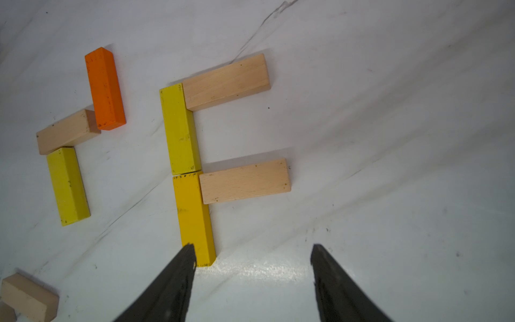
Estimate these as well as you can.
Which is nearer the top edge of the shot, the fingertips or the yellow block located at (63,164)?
The yellow block located at (63,164).
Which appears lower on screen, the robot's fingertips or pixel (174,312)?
Pixel (174,312).
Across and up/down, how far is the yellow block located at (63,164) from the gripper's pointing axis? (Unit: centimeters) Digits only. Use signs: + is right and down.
-23.6, 2.2
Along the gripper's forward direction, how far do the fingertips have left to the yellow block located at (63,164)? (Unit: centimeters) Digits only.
13.0
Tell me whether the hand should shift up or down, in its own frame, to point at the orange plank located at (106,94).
up
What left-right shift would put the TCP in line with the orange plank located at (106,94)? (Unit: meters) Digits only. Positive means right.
-0.171
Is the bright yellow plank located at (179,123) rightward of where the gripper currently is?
Nope.
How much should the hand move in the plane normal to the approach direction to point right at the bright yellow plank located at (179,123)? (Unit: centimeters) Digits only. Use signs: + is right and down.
-7.6, -3.1
